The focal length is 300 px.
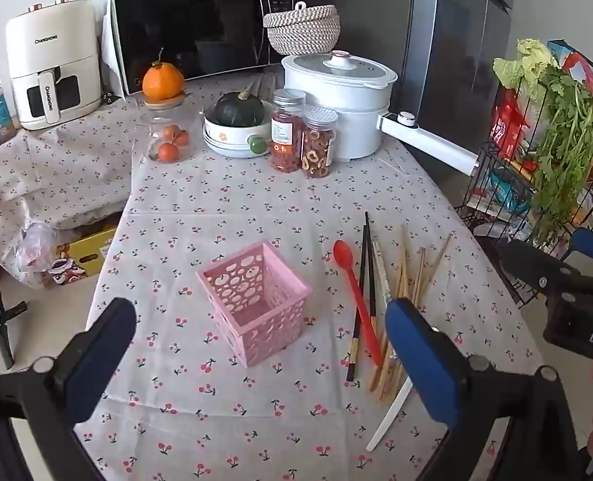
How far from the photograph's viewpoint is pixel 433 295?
0.375 metres

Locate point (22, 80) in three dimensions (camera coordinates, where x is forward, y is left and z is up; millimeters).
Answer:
(360, 583, 338)

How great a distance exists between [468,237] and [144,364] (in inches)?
20.28

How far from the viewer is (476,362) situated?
0.074 meters

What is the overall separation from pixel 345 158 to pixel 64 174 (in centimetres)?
63.9

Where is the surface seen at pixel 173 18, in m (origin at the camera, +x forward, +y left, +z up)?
(0.455, 0.246, 0.467)

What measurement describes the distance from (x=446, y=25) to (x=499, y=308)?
65.9 cm

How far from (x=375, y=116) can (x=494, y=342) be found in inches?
16.97

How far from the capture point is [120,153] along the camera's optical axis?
608 mm

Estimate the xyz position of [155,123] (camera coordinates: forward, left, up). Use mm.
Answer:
(484, 263, 221)

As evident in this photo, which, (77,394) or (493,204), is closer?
(77,394)

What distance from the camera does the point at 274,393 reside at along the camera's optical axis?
10.87 inches

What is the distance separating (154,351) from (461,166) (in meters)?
0.543

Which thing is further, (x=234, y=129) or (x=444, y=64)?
(x=444, y=64)

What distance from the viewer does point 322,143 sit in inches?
19.32

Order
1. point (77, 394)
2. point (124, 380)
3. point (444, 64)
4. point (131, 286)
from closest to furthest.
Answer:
point (77, 394), point (124, 380), point (131, 286), point (444, 64)

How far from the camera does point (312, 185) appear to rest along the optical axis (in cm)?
52.1

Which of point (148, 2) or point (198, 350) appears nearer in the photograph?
point (198, 350)

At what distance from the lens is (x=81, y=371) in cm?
6.2

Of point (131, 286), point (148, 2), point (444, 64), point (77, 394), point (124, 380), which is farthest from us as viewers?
point (444, 64)

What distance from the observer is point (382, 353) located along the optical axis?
31.0cm

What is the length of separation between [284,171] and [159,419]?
1.485ft

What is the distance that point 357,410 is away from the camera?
10.45 inches
